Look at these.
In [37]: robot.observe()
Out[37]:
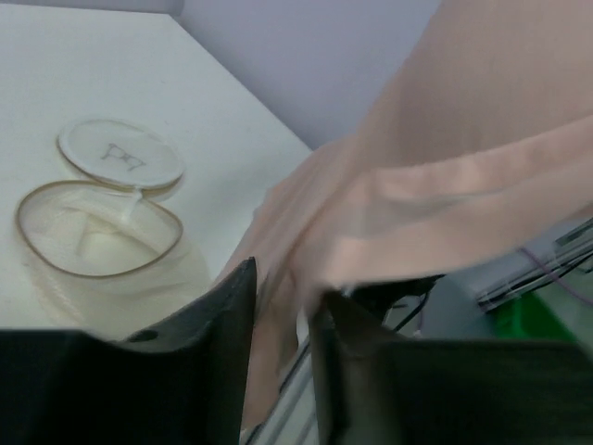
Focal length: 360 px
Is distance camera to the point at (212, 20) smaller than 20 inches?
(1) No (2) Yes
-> (1)
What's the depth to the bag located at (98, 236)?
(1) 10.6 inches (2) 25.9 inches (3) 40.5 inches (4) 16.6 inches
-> (4)
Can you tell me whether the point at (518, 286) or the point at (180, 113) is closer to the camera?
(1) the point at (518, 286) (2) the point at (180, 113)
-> (2)
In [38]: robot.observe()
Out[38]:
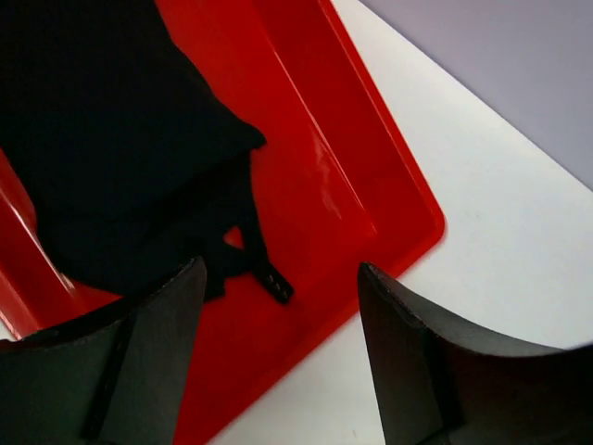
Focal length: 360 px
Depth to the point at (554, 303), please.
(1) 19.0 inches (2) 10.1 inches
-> (1)
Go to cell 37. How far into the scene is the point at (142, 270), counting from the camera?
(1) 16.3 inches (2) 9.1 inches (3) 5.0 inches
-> (1)
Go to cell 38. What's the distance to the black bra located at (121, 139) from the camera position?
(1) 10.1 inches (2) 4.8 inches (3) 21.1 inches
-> (1)
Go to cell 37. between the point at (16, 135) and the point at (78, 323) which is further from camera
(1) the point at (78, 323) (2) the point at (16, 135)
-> (2)
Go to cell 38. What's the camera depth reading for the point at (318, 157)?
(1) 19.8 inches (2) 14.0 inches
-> (2)
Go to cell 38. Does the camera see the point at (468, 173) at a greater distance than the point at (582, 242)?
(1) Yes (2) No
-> (2)
